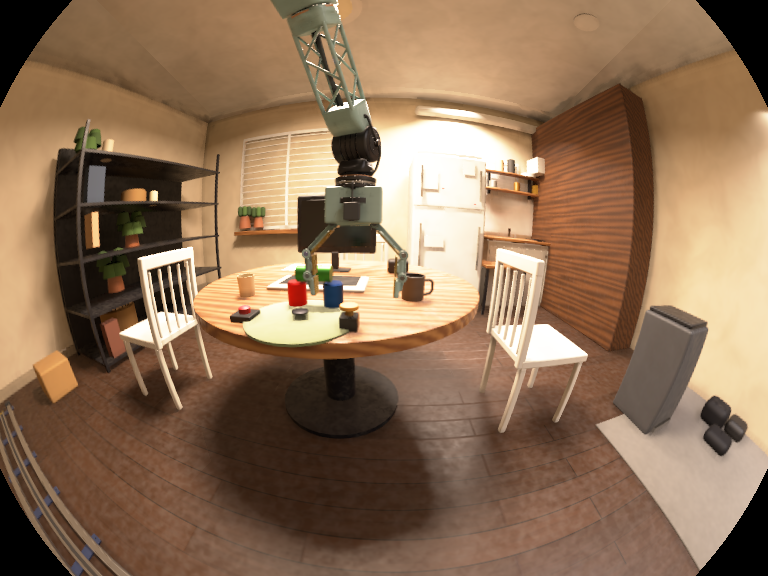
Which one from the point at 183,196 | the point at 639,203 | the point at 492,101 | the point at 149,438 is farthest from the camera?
the point at 183,196

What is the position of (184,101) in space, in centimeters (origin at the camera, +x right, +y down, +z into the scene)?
(-285.1, -266.5, 214.8)

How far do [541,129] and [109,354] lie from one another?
582.4 cm

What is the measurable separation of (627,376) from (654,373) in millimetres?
239

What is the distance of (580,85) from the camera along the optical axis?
169.8 cm

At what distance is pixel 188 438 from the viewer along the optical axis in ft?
2.989

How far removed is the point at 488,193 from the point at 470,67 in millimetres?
1795

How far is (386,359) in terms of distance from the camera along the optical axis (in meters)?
1.952

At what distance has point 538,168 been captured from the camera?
2.940 metres

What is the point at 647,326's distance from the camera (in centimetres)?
95.0

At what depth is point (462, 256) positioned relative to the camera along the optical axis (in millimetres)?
2840

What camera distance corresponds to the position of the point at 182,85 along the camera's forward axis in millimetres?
1760

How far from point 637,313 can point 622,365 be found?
643 millimetres

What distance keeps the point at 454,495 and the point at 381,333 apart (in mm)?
813

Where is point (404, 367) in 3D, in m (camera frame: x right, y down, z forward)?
(0.153, 0.593, 1.841)

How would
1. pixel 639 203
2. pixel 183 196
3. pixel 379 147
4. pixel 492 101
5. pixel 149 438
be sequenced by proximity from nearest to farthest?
1. pixel 379 147
2. pixel 149 438
3. pixel 639 203
4. pixel 492 101
5. pixel 183 196

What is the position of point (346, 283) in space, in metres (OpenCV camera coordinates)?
(-0.165, -0.020, 1.116)

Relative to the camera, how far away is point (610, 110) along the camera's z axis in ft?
4.643

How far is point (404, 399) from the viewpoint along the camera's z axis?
147.2cm

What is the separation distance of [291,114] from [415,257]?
294.7cm

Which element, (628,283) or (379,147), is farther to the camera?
(628,283)

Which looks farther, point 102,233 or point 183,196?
point 183,196
